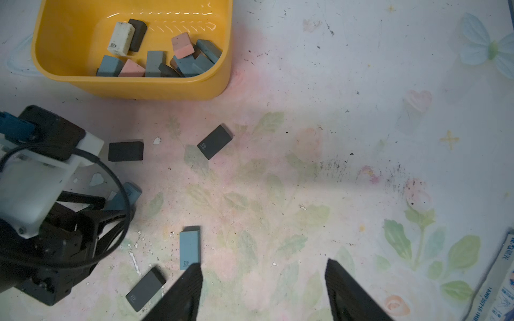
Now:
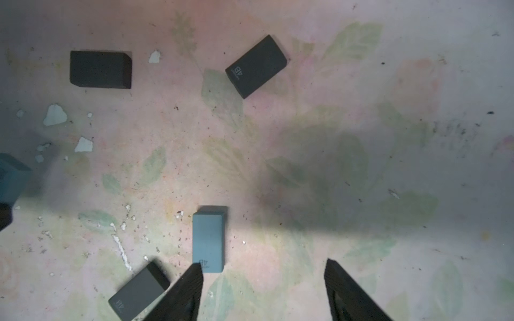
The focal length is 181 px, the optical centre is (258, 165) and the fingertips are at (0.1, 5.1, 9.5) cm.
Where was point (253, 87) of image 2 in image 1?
[214, 153]
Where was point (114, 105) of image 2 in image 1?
[132, 170]
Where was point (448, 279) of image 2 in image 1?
[344, 259]
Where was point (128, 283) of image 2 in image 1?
[137, 283]
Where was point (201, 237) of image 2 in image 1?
[185, 246]
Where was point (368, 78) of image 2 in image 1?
[279, 141]
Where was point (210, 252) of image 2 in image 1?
[190, 256]
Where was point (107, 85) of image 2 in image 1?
[129, 159]
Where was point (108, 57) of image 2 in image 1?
[130, 144]
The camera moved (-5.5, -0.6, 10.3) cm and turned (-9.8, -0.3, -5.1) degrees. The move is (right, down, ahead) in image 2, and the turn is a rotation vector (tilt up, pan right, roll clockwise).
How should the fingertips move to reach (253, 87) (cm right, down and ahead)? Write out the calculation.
In image 1: (214, 153)
Lens distortion: small
Without the rotation = (214, 153) rotated by (9.8, 0.3, 5.1) degrees = (216, 117)
Parallax in x = 216 − 253 = -37 px
Pixels from centre = 216 − 258 = -42 px
Depth = (focal length × move right − pixels from centre × move ahead) ÷ parallax = (181 × (-5.5) − (-42) × 10.3) ÷ (-37) = (-995.5 − (-432.6)) ÷ (-37) = -562.9 ÷ (-37) = 15.2 cm
Right of the camera ≈ -0.4 cm
Down from the camera ≈ -6.1 cm
Offset = (right, down, depth) − fingertips = (-0.4, -6.1, 15.2) − (0.1, 5.1, 9.5) = (-0.5, -11.2, 5.7) cm
Would the fingertips close on that exact spot? no
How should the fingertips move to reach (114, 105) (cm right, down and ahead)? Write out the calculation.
In image 1: (132, 170)
Lens distortion: small, but non-square pixels can throw off triangulation
Depth ≈ 15.7 cm
Right of the camera ≈ -12.6 cm
Down from the camera ≈ -4.9 cm
Offset = (right, down, depth) − fingertips = (-12.6, -4.9, 15.7) − (0.1, 5.1, 9.5) = (-12.7, -10.0, 6.2) cm
Would the fingertips close on that exact spot? no
